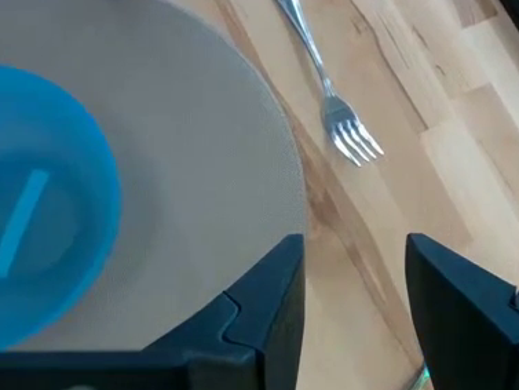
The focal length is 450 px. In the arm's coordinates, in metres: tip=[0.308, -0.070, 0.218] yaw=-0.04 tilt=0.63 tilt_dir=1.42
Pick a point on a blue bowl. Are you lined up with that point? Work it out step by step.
Blue bowl: pixel (2, 182)
Going straight down, the gripper lands at: (308, 287)
Gap right in the picture ~ -0.219 m
Gap up in the picture ~ 0.068 m
Picture right, in the arm's axes = (cos(yaw), sin(yaw)) = (cos(-0.04), sin(-0.04)) = (0.999, -0.040)
Picture up, in the arm's axes = (-sin(yaw), cos(yaw)) = (0.040, 0.999)
Move = gap right * picture right + gap up * picture up = -0.219 * (0.999, -0.040) + 0.068 * (0.040, 0.999) = (-0.216, 0.077) m
Target = tip + move = (0.308, -0.070) + (-0.216, 0.077) = (0.092, 0.007) m
Distance to move = sqrt((-0.216)**2 + 0.077**2) = 0.229 m
Lined up (within 0.02 m)? 0.229 >= 0.02, so no
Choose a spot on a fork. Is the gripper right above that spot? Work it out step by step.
Fork: pixel (354, 141)
Going straight down, the gripper lands at: (308, 287)
Gap right in the picture ~ 0.034 m
Gap up in the picture ~ 0.114 m
Picture right, in the arm's axes = (cos(yaw), sin(yaw)) = (cos(-0.04), sin(-0.04)) = (0.999, -0.040)
Picture up, in the arm's axes = (-sin(yaw), cos(yaw)) = (0.040, 0.999)
Move = gap right * picture right + gap up * picture up = 0.034 * (0.999, -0.040) + 0.114 * (0.040, 0.999) = (0.039, 0.113) m
Target = tip + move = (0.308, -0.070) + (0.039, 0.113) = (0.347, 0.043) m
Distance to move = sqrt(0.039**2 + 0.113**2) = 0.120 m
Lined up (within 0.02 m)? 0.120 >= 0.02, so no
